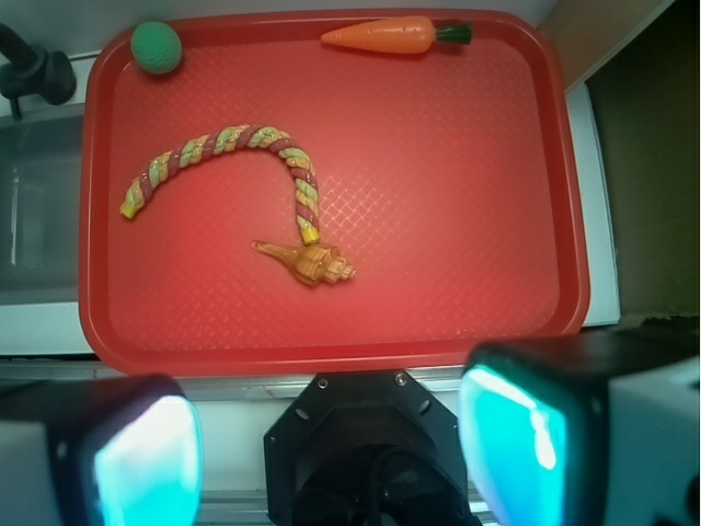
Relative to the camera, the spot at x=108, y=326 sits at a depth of 280mm.
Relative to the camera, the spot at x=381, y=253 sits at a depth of 292mm.
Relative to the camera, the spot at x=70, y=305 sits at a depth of 285mm.
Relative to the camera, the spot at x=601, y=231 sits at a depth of 301mm.
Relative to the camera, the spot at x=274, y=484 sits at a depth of 250mm.
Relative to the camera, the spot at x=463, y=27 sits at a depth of 296mm.
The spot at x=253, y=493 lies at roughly 275mm from the camera.
